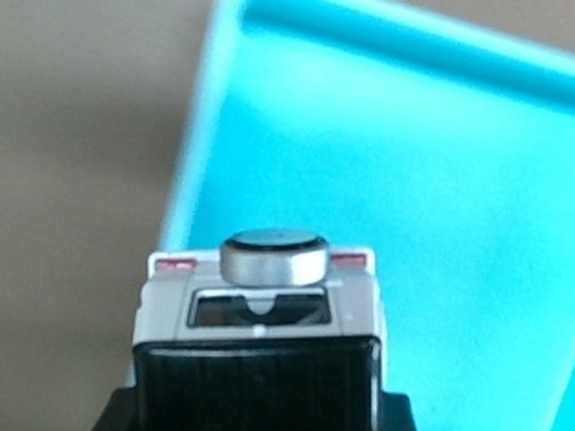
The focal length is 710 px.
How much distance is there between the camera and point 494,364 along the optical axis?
0.376 meters

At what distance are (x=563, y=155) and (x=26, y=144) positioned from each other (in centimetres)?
25.6

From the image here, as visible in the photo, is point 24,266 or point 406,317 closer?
point 24,266

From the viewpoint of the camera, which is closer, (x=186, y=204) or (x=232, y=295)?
(x=232, y=295)

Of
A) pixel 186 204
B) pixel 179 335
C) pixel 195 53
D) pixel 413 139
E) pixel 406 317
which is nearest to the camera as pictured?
pixel 179 335

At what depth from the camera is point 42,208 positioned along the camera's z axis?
323 millimetres

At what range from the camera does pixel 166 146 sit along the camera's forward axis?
0.323 m

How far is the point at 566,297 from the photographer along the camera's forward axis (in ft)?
1.214

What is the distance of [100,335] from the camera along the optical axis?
34.3 cm

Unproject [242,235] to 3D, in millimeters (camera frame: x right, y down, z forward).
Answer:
(-10, 4, 157)

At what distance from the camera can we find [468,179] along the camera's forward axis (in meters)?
0.344

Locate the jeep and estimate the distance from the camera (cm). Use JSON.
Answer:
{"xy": [257, 346], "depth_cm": 12.8}

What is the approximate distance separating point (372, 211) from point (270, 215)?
0.050 m

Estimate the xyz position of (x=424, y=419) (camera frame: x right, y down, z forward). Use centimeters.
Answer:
(7.4, 10.8, 37.9)

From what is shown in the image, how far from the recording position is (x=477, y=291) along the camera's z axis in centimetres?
36.3

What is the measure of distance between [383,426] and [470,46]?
0.153 meters

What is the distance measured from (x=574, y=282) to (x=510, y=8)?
0.148 metres

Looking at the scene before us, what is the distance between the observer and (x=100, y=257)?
0.333 m
